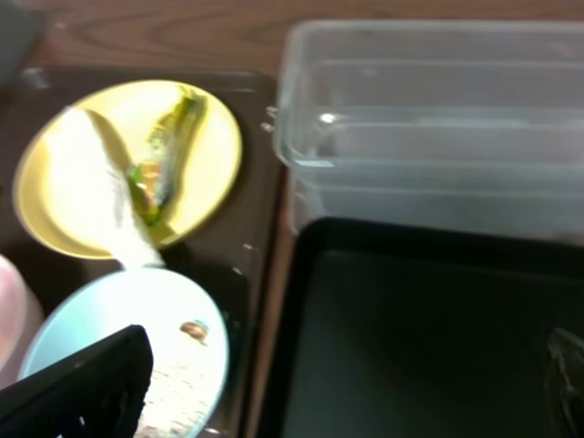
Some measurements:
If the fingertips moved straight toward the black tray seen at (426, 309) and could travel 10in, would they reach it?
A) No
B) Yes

B

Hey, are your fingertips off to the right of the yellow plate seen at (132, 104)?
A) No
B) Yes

B

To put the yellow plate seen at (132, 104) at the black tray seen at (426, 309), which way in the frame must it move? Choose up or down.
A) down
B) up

A

